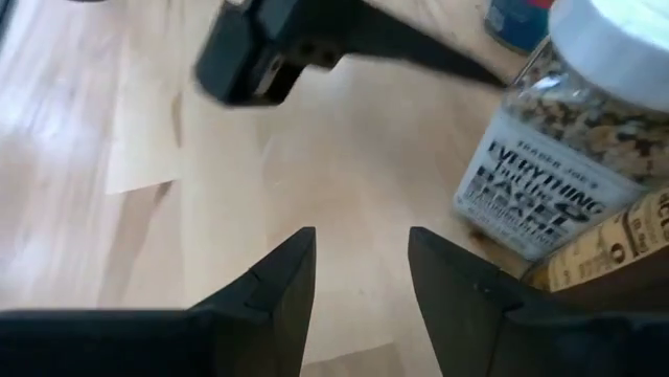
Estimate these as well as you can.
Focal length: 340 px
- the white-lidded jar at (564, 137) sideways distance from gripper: 5.2 cm right
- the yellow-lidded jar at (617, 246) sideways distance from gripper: 6.8 cm right
